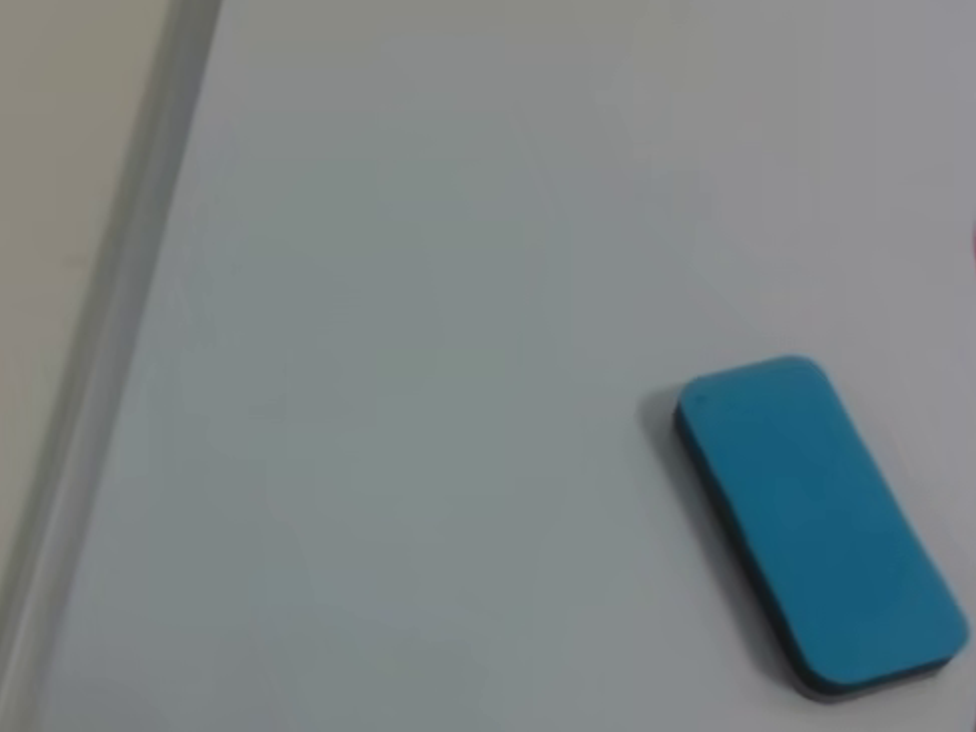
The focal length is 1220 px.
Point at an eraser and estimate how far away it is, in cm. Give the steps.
Location: (864, 614)
Edges: (740, 367), (897, 681)
Size in pixels = √((897 − 740)² + (681 − 367)²) = 351 px
Actual size ≈ 11.3 cm
Depth = focal length × actual size ÷ size in pixels = 1220 × 11.3 ÷ 351 = 39.3 cm
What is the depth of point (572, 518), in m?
0.416
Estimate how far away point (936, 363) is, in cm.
43.4
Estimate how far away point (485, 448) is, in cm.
43.0
